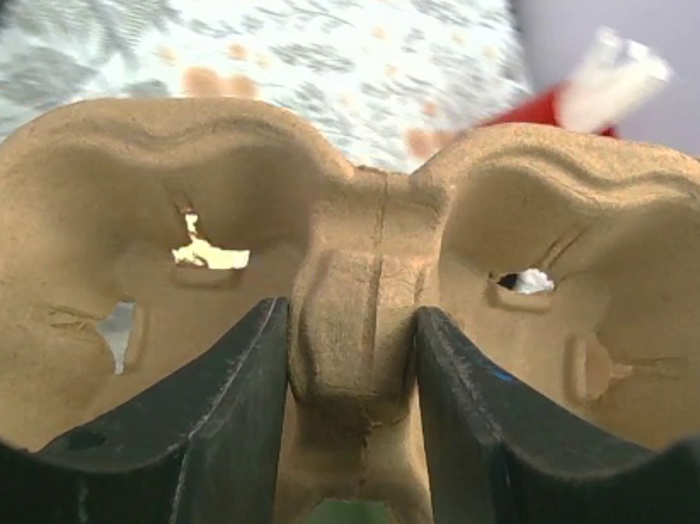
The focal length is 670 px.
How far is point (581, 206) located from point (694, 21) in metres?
0.78

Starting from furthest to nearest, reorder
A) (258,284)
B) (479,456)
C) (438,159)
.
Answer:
(258,284)
(438,159)
(479,456)

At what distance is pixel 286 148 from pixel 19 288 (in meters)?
0.07

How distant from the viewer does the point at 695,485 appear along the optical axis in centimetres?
3.4

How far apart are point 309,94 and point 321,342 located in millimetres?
573

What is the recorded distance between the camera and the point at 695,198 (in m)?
0.16

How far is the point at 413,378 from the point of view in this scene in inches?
5.54

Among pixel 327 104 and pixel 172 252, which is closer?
pixel 172 252

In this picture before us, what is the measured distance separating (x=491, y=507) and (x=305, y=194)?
0.335 ft

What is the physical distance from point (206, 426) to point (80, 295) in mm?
114

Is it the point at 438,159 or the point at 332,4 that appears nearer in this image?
the point at 438,159

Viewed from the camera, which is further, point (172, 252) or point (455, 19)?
point (455, 19)

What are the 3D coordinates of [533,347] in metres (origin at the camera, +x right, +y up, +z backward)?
(0.051, -0.024, -0.187)

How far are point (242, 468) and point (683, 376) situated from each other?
0.13m

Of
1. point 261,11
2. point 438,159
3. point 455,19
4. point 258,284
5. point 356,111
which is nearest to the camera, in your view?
point 438,159

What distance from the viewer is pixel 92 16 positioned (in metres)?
0.56

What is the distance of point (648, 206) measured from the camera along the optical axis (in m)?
0.16

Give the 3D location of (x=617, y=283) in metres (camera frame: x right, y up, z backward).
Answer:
(0.074, -0.006, -0.185)

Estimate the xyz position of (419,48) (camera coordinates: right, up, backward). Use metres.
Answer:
(0.085, 0.259, -0.799)

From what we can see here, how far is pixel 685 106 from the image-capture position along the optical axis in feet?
2.65

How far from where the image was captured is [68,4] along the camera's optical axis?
546mm

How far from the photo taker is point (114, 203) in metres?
0.17

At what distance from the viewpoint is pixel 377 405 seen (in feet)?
0.46
